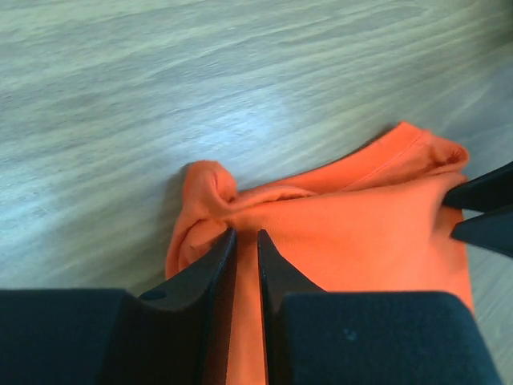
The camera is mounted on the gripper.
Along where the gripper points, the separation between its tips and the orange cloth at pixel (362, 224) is 0.023 m.
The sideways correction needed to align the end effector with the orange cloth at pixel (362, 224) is 0.067 m right.
